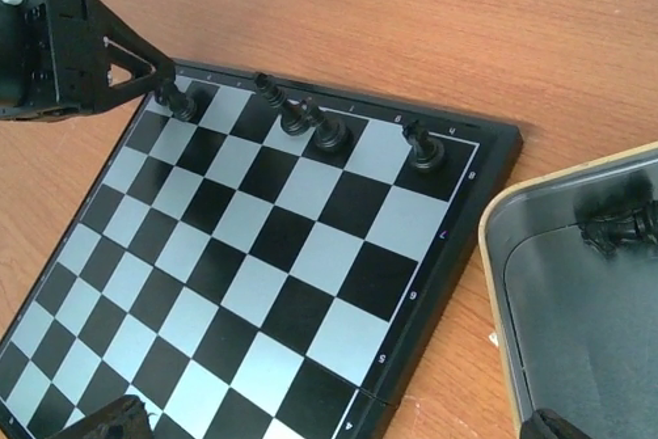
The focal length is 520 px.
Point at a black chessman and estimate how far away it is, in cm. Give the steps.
Position in the image: (294, 121)
Endpoints: (262, 74), (300, 133)
Apparent size = sqrt((300 - 262)**2 + (133 - 74)**2) = 70 px
Real size ~ 4.1 cm
Depth = focal length * real size / apparent size = 520 * 4.1 / 70 = 30.5 cm
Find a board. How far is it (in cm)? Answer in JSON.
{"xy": [252, 281], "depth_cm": 27.9}
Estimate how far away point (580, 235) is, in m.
0.222
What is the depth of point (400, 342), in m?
0.230
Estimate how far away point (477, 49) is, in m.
0.285
